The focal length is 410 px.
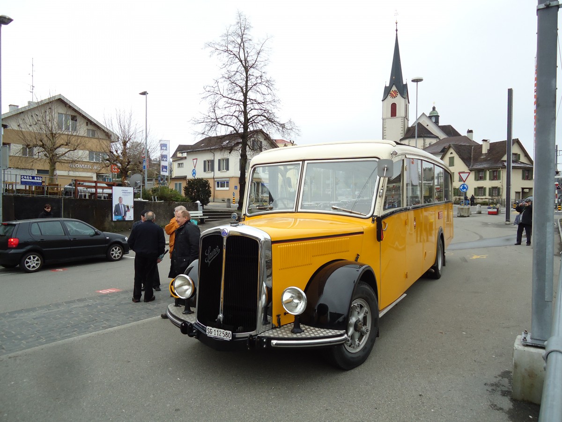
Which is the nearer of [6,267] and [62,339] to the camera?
[62,339]

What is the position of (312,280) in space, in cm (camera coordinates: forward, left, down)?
(413, -32, 71)

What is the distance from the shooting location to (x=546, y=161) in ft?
11.5

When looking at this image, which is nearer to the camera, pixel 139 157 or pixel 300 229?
pixel 300 229

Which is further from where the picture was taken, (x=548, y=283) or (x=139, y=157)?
(x=139, y=157)

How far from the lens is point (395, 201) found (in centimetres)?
538

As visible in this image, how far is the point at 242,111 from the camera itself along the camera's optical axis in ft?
88.6

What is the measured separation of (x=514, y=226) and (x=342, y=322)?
2247 centimetres

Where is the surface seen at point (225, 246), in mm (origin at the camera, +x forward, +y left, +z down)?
(3943, 537, 347)

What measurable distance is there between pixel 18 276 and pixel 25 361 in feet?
22.4

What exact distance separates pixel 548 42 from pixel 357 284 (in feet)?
8.96

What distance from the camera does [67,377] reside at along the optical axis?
161 inches

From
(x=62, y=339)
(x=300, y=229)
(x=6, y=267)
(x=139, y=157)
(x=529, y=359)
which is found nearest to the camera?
(x=529, y=359)

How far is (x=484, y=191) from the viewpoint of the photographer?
59.4m

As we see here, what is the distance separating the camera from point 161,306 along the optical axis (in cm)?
686

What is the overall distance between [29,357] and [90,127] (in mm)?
38454

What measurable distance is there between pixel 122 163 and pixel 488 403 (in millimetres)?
30554

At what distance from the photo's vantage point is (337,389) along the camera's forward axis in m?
3.74

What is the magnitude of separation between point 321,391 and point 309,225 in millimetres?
1687

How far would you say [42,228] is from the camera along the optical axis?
11367mm

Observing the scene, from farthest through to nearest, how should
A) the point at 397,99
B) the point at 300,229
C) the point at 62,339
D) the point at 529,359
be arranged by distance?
the point at 397,99 → the point at 62,339 → the point at 300,229 → the point at 529,359

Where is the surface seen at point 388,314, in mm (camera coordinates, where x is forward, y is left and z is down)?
(6176, -1629, 1572)

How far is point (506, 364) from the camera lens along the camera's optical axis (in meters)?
4.30
